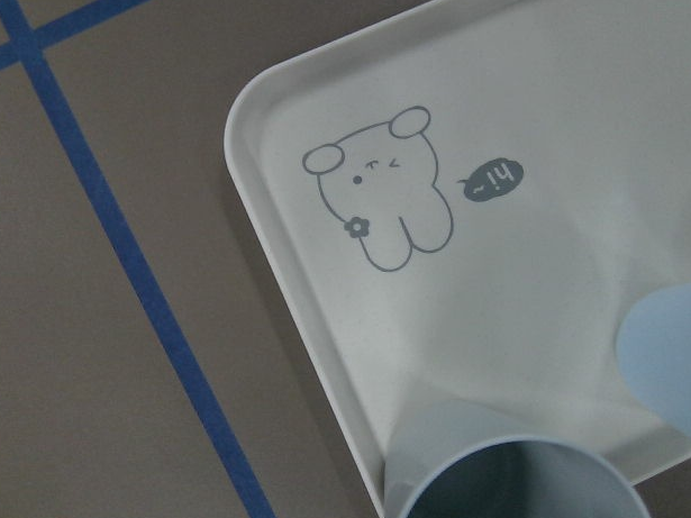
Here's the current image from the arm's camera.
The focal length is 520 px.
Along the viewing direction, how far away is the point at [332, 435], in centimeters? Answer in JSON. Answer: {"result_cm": 22.7}
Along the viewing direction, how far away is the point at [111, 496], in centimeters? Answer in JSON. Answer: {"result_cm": 22.1}
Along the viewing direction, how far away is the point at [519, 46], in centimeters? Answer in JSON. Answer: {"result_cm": 23.4}
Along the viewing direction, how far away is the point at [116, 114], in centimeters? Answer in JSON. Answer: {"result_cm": 22.6}
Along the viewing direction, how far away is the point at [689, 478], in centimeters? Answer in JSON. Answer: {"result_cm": 23.4}
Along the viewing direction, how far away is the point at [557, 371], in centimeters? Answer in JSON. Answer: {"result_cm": 23.1}
